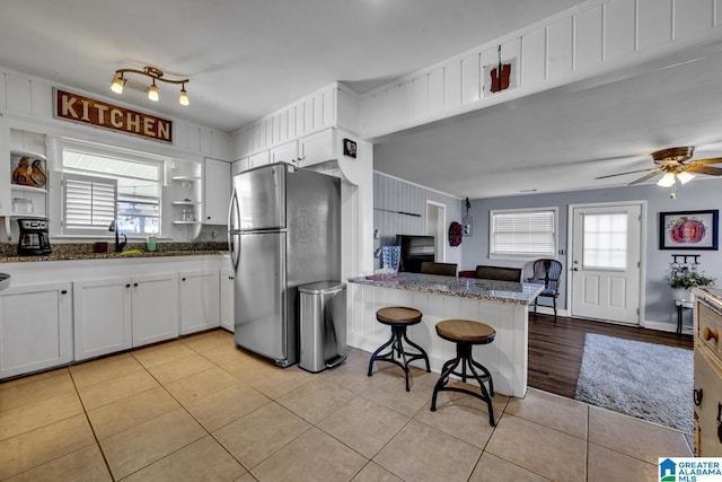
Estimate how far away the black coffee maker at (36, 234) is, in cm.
244.1
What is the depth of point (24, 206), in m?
2.545
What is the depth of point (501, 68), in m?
1.934
